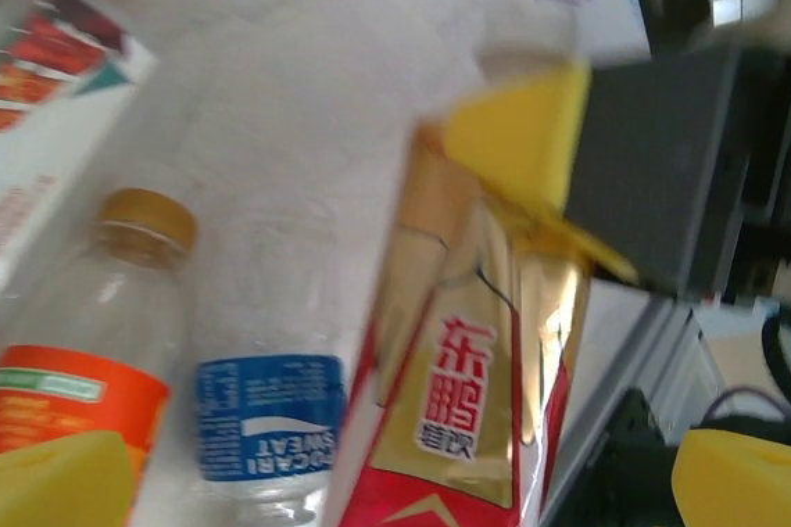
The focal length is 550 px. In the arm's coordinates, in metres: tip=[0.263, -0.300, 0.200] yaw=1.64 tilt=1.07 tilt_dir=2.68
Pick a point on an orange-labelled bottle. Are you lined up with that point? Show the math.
Orange-labelled bottle: at (65, 398)
Going straight down, the gripper lands at: (96, 476)
Error right in the picture ~ -0.029 m
Error up in the picture ~ 0.021 m
Picture right, in the arm's axes = (cos(yaw), sin(yaw)) = (cos(1.64), sin(1.64)) = (-0.069, 0.998)
Picture up, in the arm's axes = (-sin(yaw), cos(yaw)) = (-0.998, -0.069)
Move = error right * picture right + error up * picture up = -0.029 * (-0.069, 0.998) + 0.021 * (-0.998, -0.069) = (-0.019, -0.030) m
New position = tip + move = (0.263, -0.300) + (-0.019, -0.030) = (0.244, -0.330) m
Distance to move = sqrt((-0.019)**2 + (-0.030)**2) = 0.036 m
Lined up (within 0.02 m)? 0.036 >= 0.02, so no
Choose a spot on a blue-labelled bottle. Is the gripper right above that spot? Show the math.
Blue-labelled bottle: at (269, 426)
Going straight down, the gripper lands at: (96, 476)
Error right in the picture ~ 0.044 m
Error up in the picture ~ 0.017 m
Picture right, in the arm's axes = (cos(yaw), sin(yaw)) = (cos(1.64), sin(1.64)) = (-0.069, 0.998)
Picture up, in the arm's axes = (-sin(yaw), cos(yaw)) = (-0.998, -0.069)
Move = error right * picture right + error up * picture up = 0.044 * (-0.069, 0.998) + 0.017 * (-0.998, -0.069) = (-0.020, 0.043) m
New position = tip + move = (0.263, -0.300) + (-0.020, 0.043) = (0.243, -0.257) m
Distance to move = sqrt((-0.020)**2 + 0.043**2) = 0.047 m
Lined up (within 0.02 m)? 0.047 >= 0.02, so no
